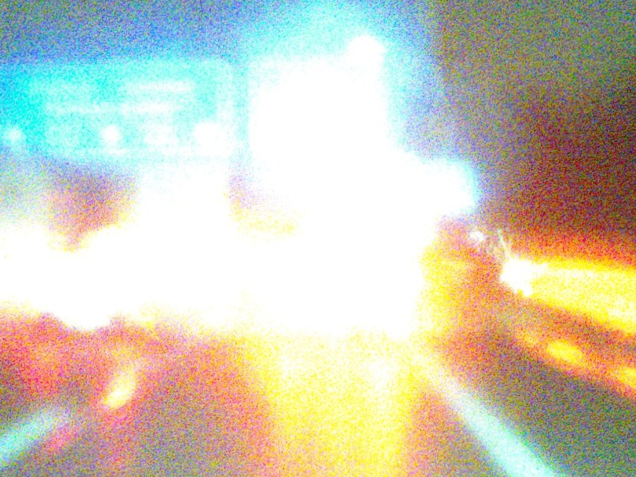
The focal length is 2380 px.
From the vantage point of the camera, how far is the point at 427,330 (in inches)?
1388

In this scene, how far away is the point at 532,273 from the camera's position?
6190 centimetres

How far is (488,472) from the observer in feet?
52.7

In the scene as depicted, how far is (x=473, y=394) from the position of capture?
24.8m

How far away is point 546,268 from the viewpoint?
61.7 m

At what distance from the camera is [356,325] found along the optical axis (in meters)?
35.3

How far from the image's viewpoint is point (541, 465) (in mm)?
16183

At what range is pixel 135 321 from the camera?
127ft

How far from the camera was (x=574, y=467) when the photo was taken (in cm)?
1603
